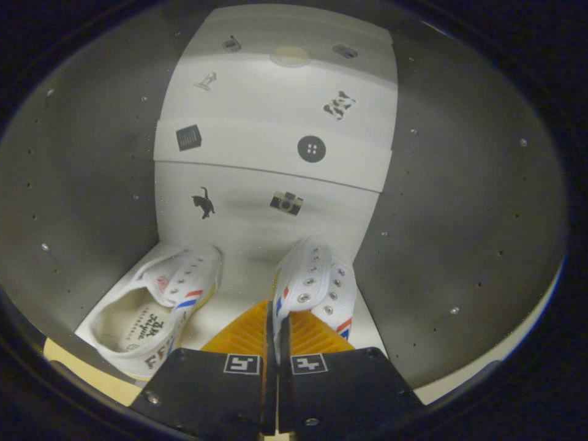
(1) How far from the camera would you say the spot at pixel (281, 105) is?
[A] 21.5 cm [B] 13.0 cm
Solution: A
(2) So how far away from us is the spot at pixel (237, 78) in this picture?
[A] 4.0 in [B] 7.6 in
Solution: B
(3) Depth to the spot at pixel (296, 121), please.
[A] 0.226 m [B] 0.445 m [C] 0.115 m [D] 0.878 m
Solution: A
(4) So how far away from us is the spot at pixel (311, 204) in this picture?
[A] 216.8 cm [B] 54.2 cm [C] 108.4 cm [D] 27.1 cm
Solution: D
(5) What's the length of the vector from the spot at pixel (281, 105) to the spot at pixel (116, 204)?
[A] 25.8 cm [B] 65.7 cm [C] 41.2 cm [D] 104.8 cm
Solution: A
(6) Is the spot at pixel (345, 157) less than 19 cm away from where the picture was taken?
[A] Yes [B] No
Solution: B
